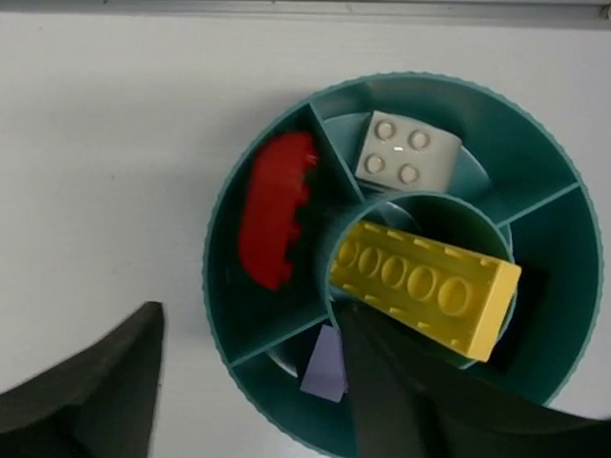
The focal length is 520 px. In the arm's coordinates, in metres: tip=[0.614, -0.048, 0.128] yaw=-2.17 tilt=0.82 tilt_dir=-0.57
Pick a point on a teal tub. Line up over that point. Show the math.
Teal tub: at (279, 414)
Where the gripper would land: (258, 279)
Gap right in the image ≈ 0.009 m
Gap up in the image ≈ -0.052 m
Image right, in the arm's axes = (cos(yaw), sin(yaw)) = (cos(-2.17), sin(-2.17)) = (-0.564, -0.826)
Image up, in the arm's axes = (-sin(yaw), cos(yaw)) = (0.826, -0.564)
Move = gap right · image right + gap up · image up = 0.009 · (-0.564, -0.826) + (-0.052) · (0.826, -0.564) = (-0.048, 0.022) m
Target = tip + move = (0.614, -0.048) + (-0.048, 0.022) = (0.566, -0.026) m
Distance to move = √((-0.048)² + 0.022²) = 0.053 m
Lined up to begin with (within 0.02 m)? 0.053 ≥ 0.02, so no
